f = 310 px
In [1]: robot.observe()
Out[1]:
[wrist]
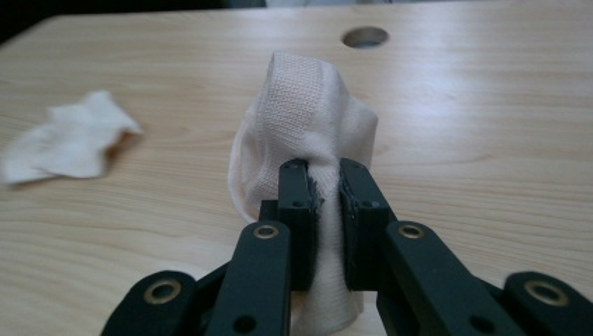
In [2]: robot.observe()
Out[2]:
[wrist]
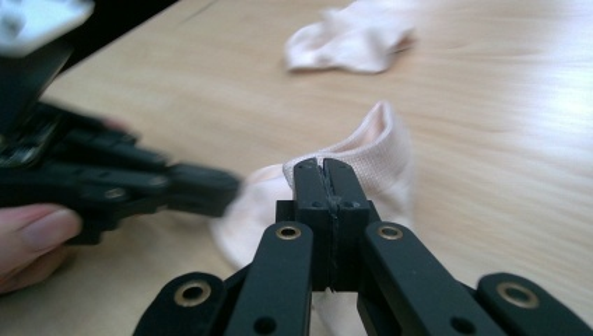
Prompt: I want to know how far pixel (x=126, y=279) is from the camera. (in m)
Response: 0.174 m.

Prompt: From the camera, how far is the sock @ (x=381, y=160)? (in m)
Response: 0.139 m.

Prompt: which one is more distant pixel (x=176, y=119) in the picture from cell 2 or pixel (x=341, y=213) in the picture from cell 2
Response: Pixel (x=176, y=119) in the picture from cell 2.

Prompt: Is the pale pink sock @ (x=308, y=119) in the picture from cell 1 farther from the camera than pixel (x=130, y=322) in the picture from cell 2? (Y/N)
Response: N.

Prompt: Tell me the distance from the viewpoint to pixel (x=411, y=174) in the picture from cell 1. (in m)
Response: 0.199 m.

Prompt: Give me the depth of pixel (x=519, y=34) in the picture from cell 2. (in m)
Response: 0.247 m.

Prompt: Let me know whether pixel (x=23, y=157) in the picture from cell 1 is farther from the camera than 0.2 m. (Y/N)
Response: Y.

